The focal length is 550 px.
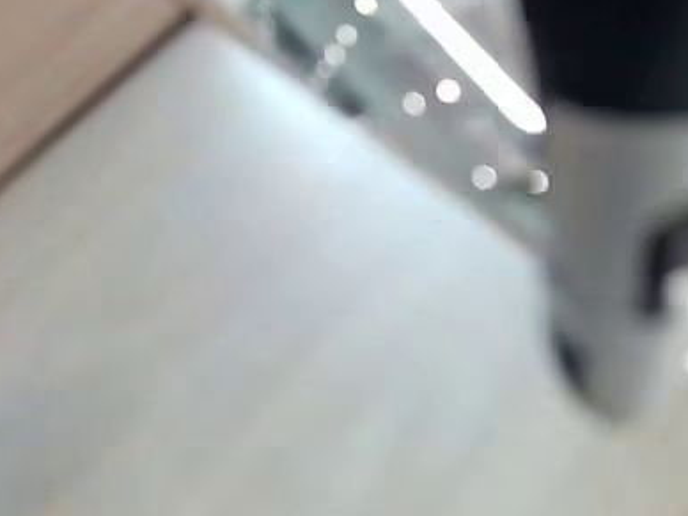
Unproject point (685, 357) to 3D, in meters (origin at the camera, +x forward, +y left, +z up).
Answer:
(0.116, -0.074, -0.022)

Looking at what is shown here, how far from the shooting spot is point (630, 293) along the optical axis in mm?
100

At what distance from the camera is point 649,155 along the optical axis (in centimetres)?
7.8

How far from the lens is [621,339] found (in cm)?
11.0

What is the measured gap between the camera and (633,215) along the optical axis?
88 mm

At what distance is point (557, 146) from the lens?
87mm

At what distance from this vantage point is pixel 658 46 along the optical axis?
2.32 inches

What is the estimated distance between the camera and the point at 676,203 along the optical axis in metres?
0.083

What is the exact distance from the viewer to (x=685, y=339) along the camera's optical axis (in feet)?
0.354

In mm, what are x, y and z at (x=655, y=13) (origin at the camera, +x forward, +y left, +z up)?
(56, -34, 27)

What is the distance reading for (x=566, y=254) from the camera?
103 millimetres
